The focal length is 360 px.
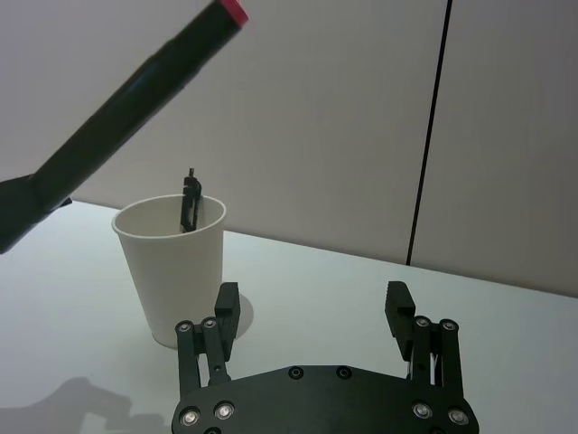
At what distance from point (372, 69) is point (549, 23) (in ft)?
0.50

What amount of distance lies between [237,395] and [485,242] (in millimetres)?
369

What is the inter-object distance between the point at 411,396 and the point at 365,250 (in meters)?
0.35

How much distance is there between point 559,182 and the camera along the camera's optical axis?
13.61 inches

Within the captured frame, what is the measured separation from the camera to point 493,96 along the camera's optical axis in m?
0.34

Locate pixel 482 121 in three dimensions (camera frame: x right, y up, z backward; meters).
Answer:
(0.191, 0.095, -0.350)

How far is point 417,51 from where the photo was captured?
34.7 centimetres

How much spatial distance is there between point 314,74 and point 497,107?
0.616ft

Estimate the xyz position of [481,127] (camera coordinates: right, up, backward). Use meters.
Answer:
(0.191, 0.090, -0.352)

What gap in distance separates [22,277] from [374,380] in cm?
43.5

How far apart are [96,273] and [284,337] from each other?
0.24 metres

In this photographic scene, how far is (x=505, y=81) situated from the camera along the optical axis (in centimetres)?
33.0

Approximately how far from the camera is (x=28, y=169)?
0.64m

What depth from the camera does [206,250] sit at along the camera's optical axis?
27.0 cm

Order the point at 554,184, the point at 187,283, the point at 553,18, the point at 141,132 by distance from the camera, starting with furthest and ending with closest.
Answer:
the point at 141,132, the point at 554,184, the point at 553,18, the point at 187,283

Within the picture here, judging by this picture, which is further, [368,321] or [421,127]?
[421,127]

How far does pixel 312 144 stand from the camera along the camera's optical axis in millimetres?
425

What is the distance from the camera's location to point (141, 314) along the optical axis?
1.130 feet

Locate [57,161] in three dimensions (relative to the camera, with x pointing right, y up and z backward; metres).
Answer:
(-0.093, 0.022, -0.139)

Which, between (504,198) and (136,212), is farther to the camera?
(504,198)

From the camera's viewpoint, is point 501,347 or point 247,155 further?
point 247,155

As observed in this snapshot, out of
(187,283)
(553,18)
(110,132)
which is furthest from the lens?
(553,18)

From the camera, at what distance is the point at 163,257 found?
0.25 metres
